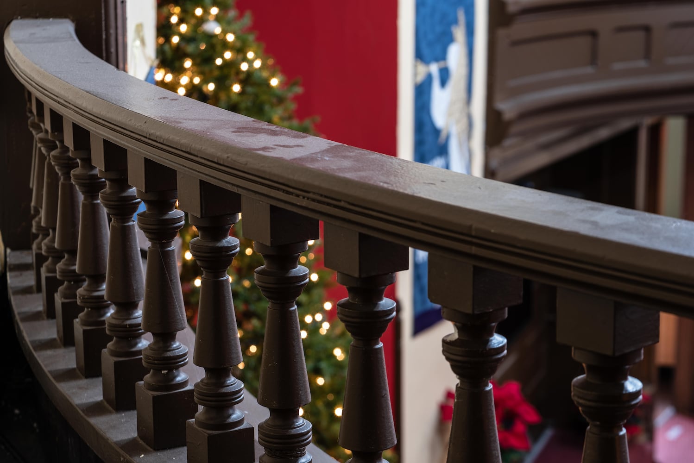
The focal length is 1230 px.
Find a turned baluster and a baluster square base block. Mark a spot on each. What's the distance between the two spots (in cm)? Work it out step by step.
Turned baluster: at (161, 310), depth ≈ 229.9 cm
Baluster square base block: at (164, 416), depth ≈ 230.0 cm
Difference across the image ≈ 19.8 cm
Depth difference = 230.0 - 229.9 = 0.1 cm
Total distance = √(difference across the image² + depth difference²) = √(19.8² + 0.1²) = 19.8 cm
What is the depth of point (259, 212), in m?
2.052
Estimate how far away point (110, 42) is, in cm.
303.8
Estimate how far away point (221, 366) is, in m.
2.203
